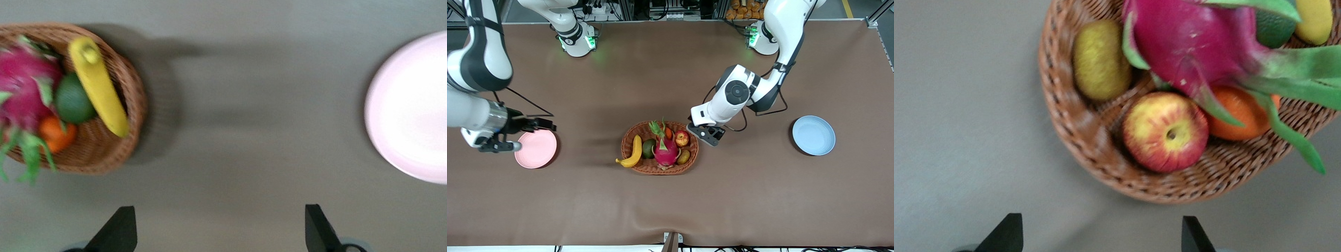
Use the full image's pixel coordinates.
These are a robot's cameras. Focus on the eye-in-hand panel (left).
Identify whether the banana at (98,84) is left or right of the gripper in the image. My answer: left.
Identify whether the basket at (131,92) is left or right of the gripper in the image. My answer: left.
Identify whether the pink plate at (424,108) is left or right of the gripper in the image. My answer: right.
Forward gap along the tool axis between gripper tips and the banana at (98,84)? 26.1 cm ahead.
